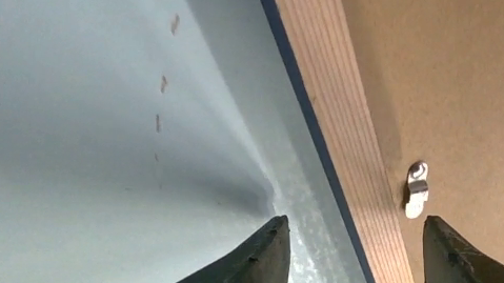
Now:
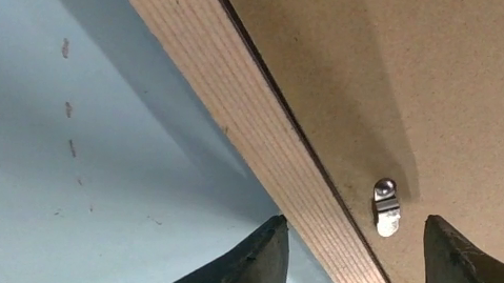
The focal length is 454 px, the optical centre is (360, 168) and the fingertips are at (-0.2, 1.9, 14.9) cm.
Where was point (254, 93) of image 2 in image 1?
[344, 66]
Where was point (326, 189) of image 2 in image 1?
[374, 168]
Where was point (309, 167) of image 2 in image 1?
[372, 142]
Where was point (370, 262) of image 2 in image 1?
[400, 240]
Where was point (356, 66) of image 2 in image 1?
[417, 53]
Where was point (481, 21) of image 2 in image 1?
out of view
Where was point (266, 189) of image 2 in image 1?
[332, 160]
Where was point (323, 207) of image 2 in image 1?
[370, 185]
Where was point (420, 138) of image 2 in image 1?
[454, 125]
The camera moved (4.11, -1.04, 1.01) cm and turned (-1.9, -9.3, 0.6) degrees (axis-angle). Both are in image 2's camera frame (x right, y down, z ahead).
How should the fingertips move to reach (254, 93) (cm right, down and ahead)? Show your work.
Match in image 1: (344, 66)
Lens distortion: small
Corrected for the turn = (344, 66) rotated by (1.9, 9.3, -0.6) degrees = (417, 49)
Shift in x = 417 − 254 = 163 px
Pixels from centre = 417 − 360 = 57 px
Depth = (focal length × move right − pixels from centre × move ahead) ÷ shift = (454 × 4.11 − 57 × 1.01) ÷ 163 = (1865.94 − 57.57) ÷ 163 = 1808.37 ÷ 163 = 11.1 cm
Right of the camera = (x − centre x) × depth ÷ focal length = (254 − 360) × 11.1 ÷ 454 = -2.6 cm
Down from the camera = (y − centre y) × depth ÷ focal length = (93 − 168) × 11.1 ÷ 454 = -1.8 cm
From the fingertips = (right, down, depth) − fingertips = (-2.6, -1.8, 11.1) − (-0.2, 1.9, 14.9) = (-2.4, -3.7, -3.8) cm
Would the fingertips close on that exact spot? no
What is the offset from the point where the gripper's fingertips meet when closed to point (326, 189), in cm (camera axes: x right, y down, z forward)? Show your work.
Match in image 1: (374, 168)
Lens distortion: small
Corrected for the turn = (374, 168) rotated by (1.9, 9.3, -0.6) degrees = (449, 152)
Shift in x = 449 − 326 = 123 px
Pixels from centre = 449 − 360 = 89 px
Depth = (focal length × move right − pixels from centre × move ahead) ÷ shift = (454 × 4.11 − 89 × 1.01) ÷ 123 = (1865.94 − 89.89) ÷ 123 = 1776.05 ÷ 123 = 14.4 cm
Right of the camera = (x − centre x) × depth ÷ focal length = (326 − 360) × 14.4 ÷ 454 = -1.1 cm
Down from the camera = (y − centre y) × depth ÷ focal length = (189 − 168) × 14.4 ÷ 454 = 0.7 cm
From the fingertips = (right, down, depth) − fingertips = (-1.1, 0.7, 14.4) − (-0.2, 1.9, 14.9) = (-0.9, -1.2, -0.5) cm
Would the fingertips close on that exact spot? maybe
